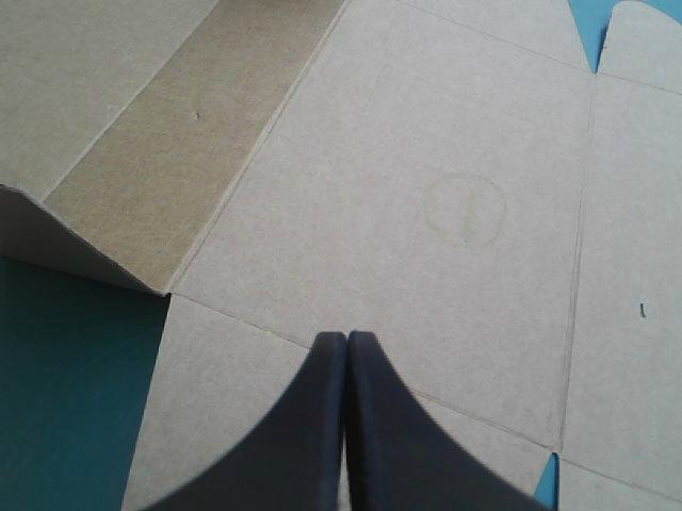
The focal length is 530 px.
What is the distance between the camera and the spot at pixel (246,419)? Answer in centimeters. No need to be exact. I'd say 22 cm.
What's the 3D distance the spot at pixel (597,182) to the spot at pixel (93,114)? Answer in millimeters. About 307 mm, straight-line.
